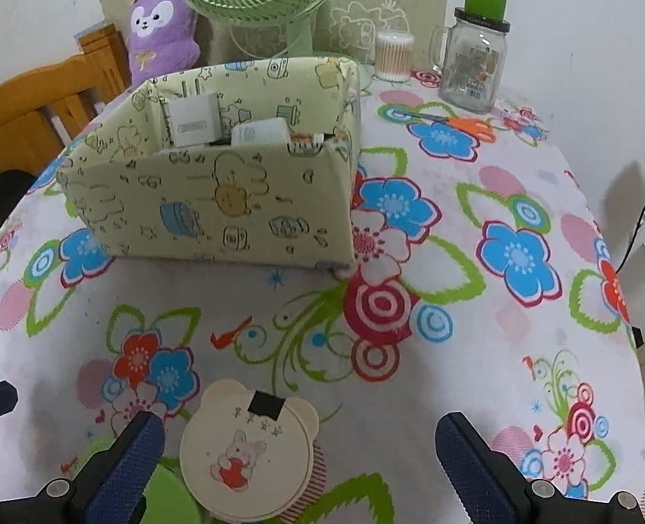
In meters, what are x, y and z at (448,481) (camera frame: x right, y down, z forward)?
(0.072, 0.116, 0.151)

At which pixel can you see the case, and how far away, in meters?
(245,465), 0.151 meters

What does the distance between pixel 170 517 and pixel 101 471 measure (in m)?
0.111

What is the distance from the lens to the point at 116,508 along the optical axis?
6.0cm

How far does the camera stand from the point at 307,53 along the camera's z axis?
420 millimetres

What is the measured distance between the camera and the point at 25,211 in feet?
1.040

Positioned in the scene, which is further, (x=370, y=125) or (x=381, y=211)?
(x=370, y=125)

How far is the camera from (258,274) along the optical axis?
237mm

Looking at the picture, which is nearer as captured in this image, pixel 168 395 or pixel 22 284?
pixel 168 395

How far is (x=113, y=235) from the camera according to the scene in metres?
0.224

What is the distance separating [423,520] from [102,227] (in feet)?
0.937

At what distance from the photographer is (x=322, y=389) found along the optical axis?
187 millimetres

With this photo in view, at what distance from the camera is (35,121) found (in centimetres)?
58.4

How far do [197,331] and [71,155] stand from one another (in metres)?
0.160

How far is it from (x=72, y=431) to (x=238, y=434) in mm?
125

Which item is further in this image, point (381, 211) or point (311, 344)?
point (381, 211)

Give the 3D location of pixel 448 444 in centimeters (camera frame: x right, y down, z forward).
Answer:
(4.3, 5.7, 9.5)

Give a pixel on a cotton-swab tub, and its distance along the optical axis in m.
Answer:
(394, 54), 0.423 m

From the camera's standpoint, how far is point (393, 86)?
0.445 m
